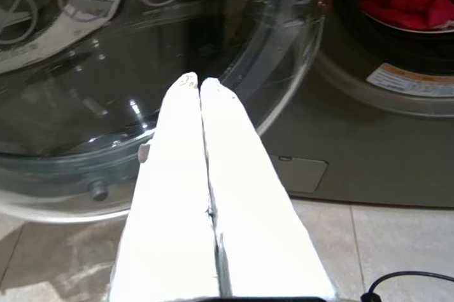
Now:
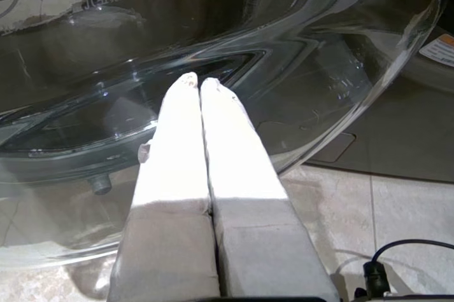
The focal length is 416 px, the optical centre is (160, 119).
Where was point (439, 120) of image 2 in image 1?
[397, 142]
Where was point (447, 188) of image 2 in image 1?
[422, 213]
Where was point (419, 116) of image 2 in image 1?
[380, 139]
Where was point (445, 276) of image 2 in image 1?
[429, 295]
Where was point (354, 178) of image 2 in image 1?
[335, 208]
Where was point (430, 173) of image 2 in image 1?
[403, 198]
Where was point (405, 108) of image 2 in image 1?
[365, 132]
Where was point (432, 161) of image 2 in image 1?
[401, 185]
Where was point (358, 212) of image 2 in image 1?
[341, 239]
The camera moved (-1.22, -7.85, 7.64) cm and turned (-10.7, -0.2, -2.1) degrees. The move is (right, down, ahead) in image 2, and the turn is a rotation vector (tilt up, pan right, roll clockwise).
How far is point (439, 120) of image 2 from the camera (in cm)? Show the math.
Match in image 1: (397, 142)
Lens distortion: small
Without the rotation = (397, 142) rotated by (10.7, 0.2, 2.1) degrees = (401, 73)
Shift in y = 73 - 120 = -47 px
Pixels from centre = 73 - 119 = -46 px
Depth = (focal length · move down - pixels from centre · move ahead) / shift = (416 · (-7.85) - (-46) · 7.64) / (-47) = (-3265.6 - (-351.44)) / (-47) = -2914.16 / (-47) = 62.0 cm
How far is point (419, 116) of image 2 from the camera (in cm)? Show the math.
Match in image 1: (380, 139)
Lens distortion: small
Without the rotation = (380, 139) rotated by (10.7, 0.2, 2.1) degrees = (384, 69)
Shift in y = 69 - 116 = -47 px
Pixels from centre = 69 - 119 = -50 px
Depth = (focal length · move down - pixels from centre · move ahead) / shift = (416 · (-7.85) - (-50) · 7.64) / (-47) = (-3265.6 - (-382)) / (-47) = -2883.6 / (-47) = 61.4 cm
